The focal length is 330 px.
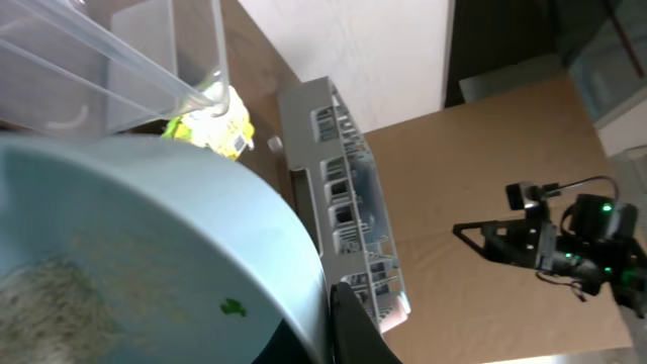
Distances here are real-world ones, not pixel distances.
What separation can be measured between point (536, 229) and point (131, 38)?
0.492m

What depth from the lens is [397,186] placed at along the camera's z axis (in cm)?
117.0

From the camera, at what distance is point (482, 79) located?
1.122 metres

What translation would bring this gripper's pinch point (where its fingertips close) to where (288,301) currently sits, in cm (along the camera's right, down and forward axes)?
(-0.6, -1.0, -3.0)

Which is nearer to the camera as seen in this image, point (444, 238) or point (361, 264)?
point (361, 264)

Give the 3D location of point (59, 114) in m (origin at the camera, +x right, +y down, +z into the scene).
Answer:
(-0.145, -0.037, 0.177)

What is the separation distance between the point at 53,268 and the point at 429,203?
3.639 feet

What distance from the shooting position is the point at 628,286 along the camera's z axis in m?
0.441

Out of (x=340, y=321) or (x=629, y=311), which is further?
(x=629, y=311)

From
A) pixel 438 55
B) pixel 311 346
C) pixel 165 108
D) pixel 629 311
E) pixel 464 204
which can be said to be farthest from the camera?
pixel 464 204

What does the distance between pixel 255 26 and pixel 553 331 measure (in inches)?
44.19

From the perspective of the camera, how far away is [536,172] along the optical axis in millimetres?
1035

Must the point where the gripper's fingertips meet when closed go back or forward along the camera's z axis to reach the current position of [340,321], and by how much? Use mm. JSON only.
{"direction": "back", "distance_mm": 26}

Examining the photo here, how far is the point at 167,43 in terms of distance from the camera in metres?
0.218

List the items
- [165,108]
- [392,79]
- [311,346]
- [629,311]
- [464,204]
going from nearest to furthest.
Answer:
[311,346]
[165,108]
[629,311]
[392,79]
[464,204]

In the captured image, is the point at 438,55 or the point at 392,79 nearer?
the point at 438,55

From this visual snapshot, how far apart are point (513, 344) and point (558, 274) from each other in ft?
2.141

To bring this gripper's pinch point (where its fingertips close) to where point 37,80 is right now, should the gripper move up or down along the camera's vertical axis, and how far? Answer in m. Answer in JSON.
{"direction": "up", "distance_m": 0.079}

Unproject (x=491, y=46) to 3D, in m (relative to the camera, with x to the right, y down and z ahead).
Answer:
(0.460, -0.379, 0.905)

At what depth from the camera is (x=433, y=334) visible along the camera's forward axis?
1.048m

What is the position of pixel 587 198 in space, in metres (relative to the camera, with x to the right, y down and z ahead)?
(0.384, 0.024, 0.476)

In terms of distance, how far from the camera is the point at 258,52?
568 millimetres

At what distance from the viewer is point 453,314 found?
1.039 metres

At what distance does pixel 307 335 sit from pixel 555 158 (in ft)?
3.958

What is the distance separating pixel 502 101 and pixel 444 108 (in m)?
0.188

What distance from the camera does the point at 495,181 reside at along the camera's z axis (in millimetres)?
1068

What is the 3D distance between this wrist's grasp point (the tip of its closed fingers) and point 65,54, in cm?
13.8
